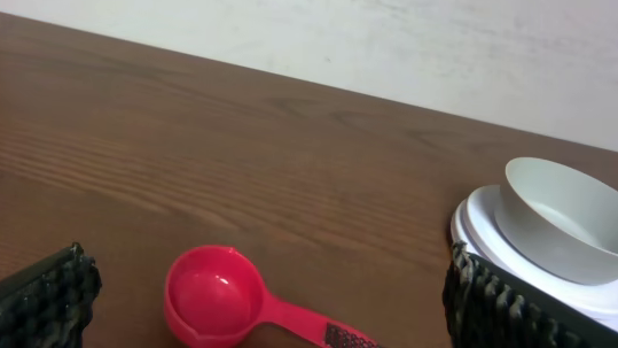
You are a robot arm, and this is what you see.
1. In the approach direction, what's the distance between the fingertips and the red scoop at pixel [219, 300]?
11.1 centimetres
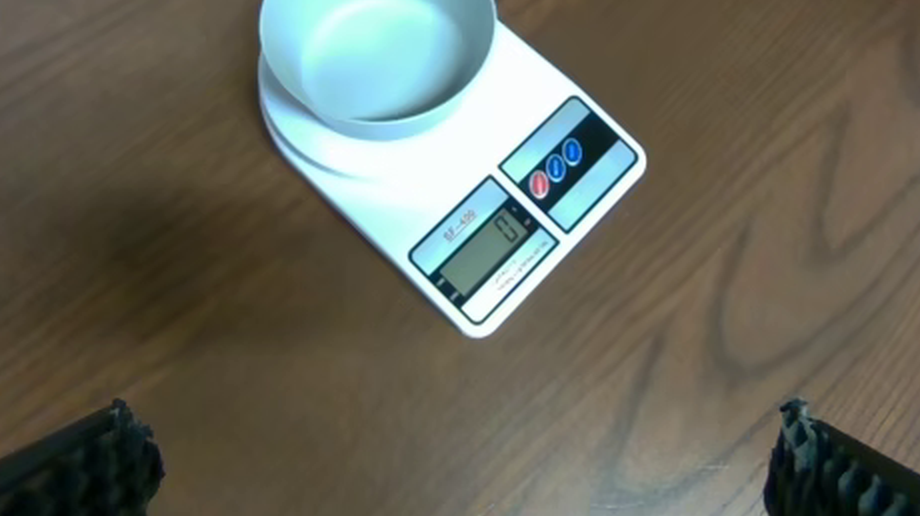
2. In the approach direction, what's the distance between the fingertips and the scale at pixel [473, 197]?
26.5 centimetres
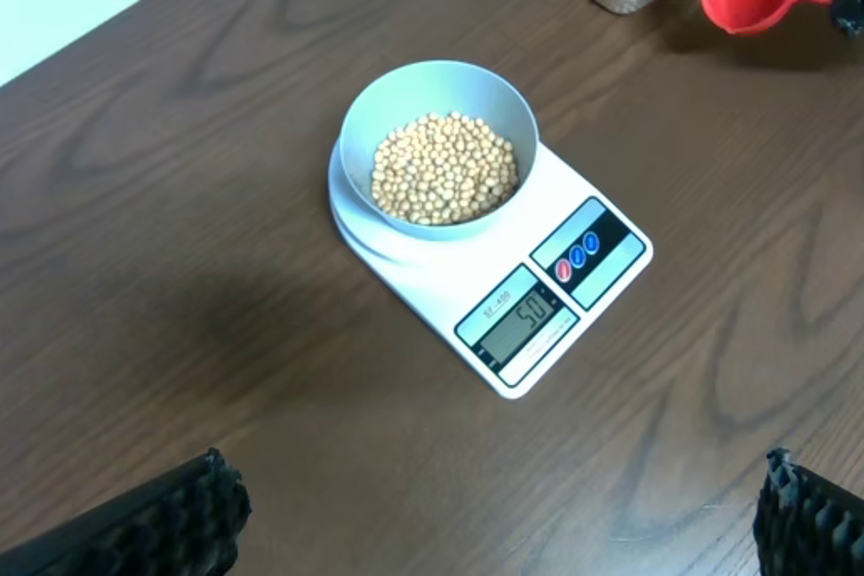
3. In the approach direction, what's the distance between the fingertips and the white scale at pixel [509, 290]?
26.0 centimetres
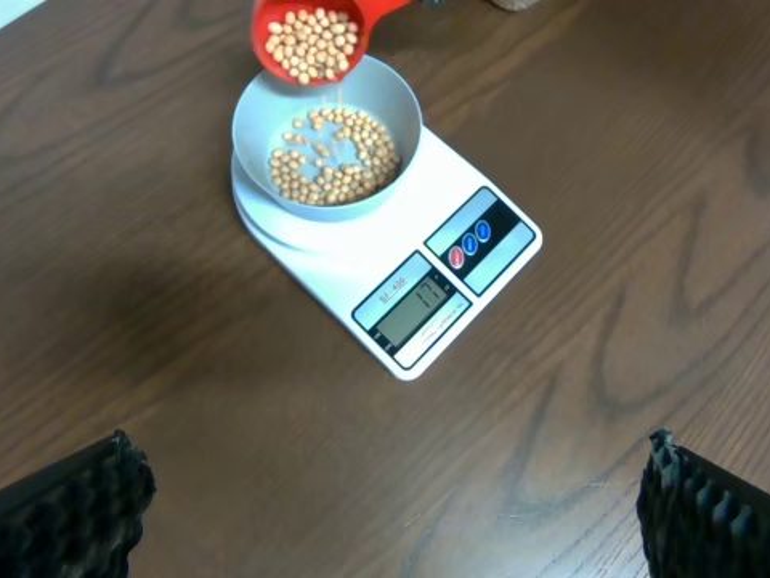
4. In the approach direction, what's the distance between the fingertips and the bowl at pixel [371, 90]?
31.5 centimetres
